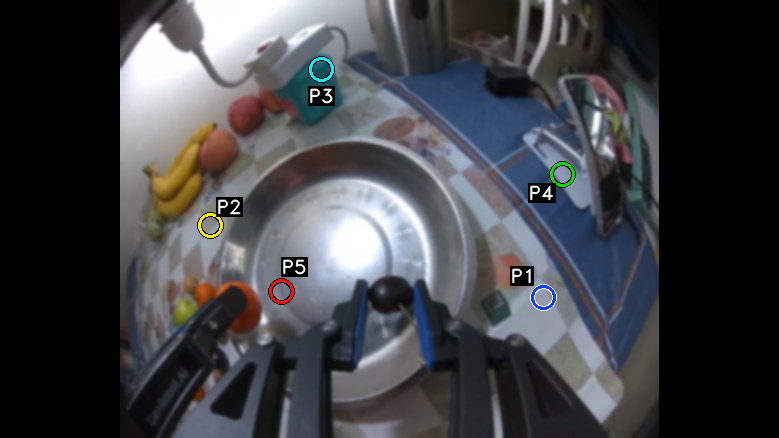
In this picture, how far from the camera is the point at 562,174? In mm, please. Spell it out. One hundred seventy-eight millimetres.
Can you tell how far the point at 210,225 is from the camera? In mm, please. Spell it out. Two hundred twenty-five millimetres.
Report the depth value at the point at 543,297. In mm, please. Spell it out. One hundred thirty-five millimetres.
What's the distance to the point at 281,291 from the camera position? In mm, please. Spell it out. One hundred seventy-three millimetres.
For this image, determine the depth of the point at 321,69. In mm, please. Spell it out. Two hundred eleven millimetres.
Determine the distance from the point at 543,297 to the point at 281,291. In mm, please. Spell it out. Two hundred thirty-eight millimetres.
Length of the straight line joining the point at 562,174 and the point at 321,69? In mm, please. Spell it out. Three hundred twenty millimetres.
